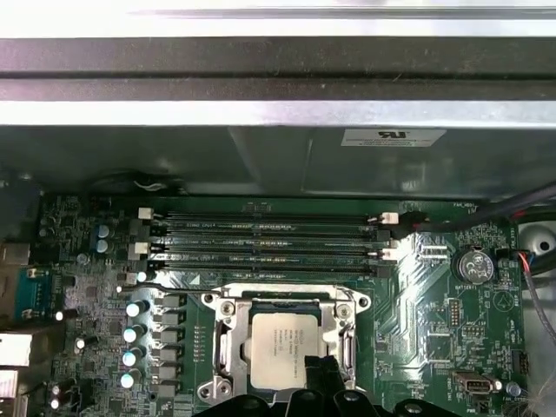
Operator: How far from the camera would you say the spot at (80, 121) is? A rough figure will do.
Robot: 3 in
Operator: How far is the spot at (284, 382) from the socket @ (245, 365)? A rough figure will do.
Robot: 1 in
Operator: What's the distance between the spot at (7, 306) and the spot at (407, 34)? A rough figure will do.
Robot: 10 in
